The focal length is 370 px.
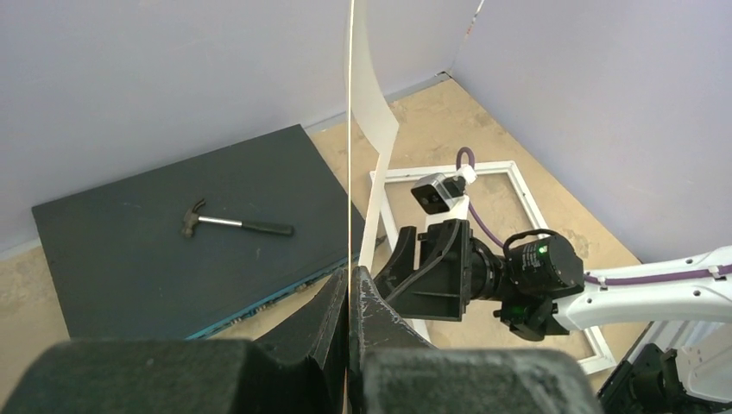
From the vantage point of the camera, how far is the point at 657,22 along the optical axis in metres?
0.62

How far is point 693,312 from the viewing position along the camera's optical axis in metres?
0.35

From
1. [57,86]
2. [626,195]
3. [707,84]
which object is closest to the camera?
[57,86]

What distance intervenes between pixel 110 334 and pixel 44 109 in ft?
0.96

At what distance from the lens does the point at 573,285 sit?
376mm

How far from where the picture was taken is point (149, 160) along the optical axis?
0.61 m

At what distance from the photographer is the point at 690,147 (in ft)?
2.18

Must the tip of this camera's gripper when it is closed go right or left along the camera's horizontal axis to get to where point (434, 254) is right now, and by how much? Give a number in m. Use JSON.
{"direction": "right", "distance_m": 0.068}

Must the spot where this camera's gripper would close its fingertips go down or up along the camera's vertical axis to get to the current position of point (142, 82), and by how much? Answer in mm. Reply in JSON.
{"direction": "up", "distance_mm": 200}

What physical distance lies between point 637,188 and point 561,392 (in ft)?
3.01

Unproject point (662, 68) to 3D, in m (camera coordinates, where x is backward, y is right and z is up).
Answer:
(-0.646, 0.512, 0.250)

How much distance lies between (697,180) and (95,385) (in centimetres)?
90.5

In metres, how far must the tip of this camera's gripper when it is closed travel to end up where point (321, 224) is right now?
0.48

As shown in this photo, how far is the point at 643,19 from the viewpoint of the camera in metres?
0.64

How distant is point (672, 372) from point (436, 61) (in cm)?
78.4

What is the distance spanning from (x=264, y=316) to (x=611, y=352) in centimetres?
62.0

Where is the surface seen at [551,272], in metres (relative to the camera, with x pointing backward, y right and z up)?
(-0.370, 0.180, -0.062)

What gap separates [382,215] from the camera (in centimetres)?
68.8

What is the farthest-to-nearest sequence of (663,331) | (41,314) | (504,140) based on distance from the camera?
(504,140) > (663,331) > (41,314)

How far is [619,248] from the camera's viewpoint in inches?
31.59

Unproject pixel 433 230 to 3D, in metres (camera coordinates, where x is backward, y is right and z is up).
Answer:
(-0.409, 0.068, -0.022)

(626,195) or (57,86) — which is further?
(626,195)

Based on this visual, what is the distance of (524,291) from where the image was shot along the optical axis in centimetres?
41.0

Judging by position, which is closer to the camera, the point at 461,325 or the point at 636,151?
the point at 461,325

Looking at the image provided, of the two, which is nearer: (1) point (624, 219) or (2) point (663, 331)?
(2) point (663, 331)

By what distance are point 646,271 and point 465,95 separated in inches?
26.73

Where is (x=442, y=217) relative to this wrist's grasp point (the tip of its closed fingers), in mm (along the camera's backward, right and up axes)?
(-277, 89, 17)
